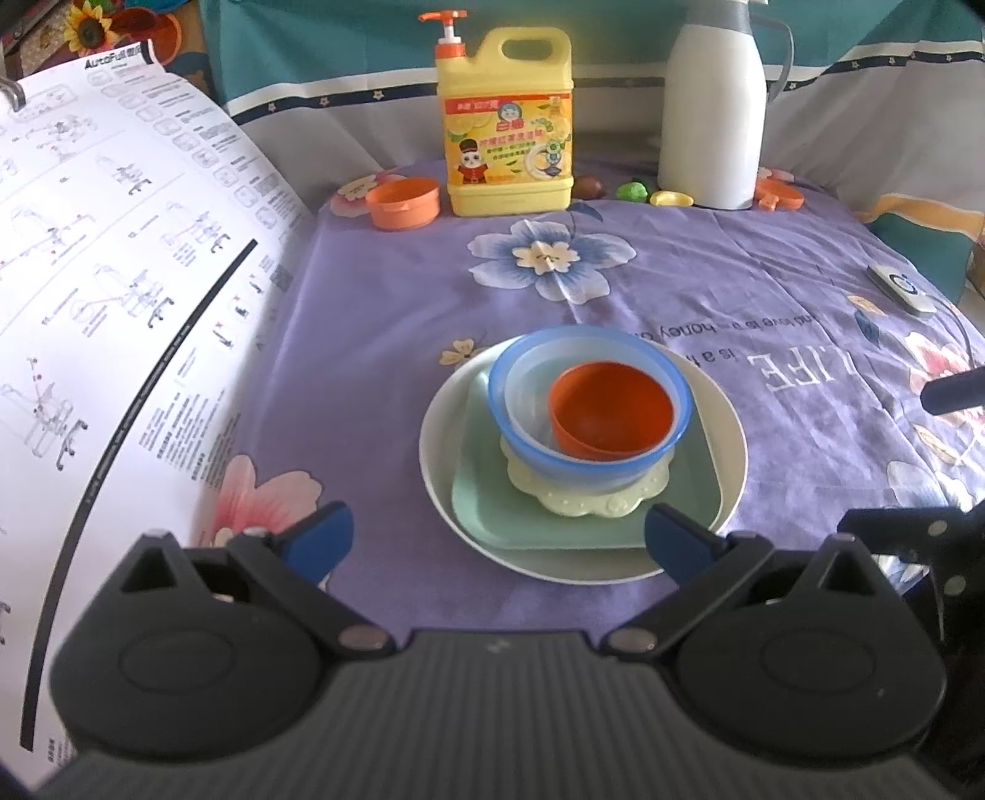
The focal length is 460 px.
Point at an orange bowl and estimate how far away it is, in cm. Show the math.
Pixel: (609, 412)
Edge pixels: (548, 411), (674, 411)
Apparent size = 674 - 548 = 126 px
Real size: about 6.7 cm
Distance = focal length * real size / apparent size = 460 * 6.7 / 126 = 24.5 cm
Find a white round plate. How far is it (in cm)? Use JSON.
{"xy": [720, 424], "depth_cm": 25.1}
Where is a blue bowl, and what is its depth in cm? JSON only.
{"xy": [524, 431], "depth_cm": 21.8}
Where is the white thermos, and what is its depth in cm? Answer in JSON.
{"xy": [710, 104], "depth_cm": 44.4}
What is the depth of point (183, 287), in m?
0.352
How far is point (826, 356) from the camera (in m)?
0.312
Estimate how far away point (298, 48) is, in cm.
49.5
